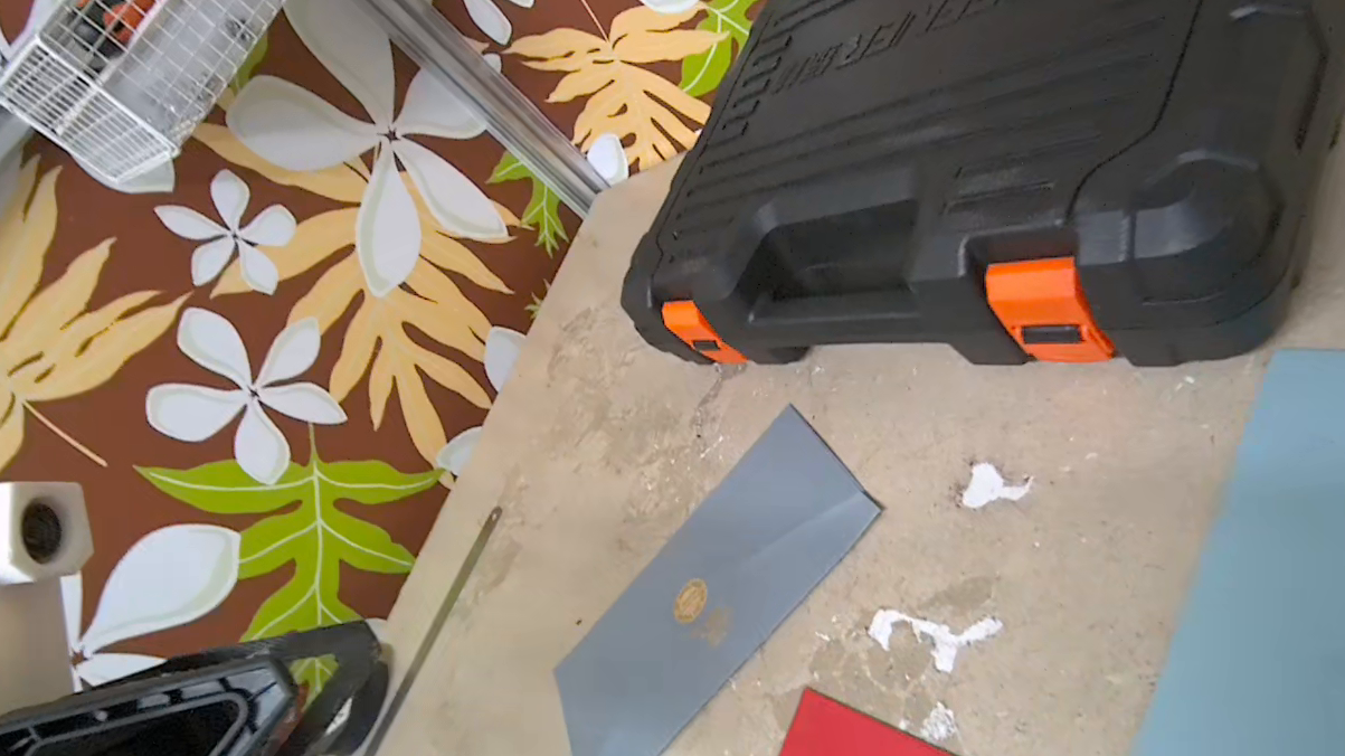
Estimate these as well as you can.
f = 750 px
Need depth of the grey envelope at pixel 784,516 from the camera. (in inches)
Somewhere near 16.0 inches.
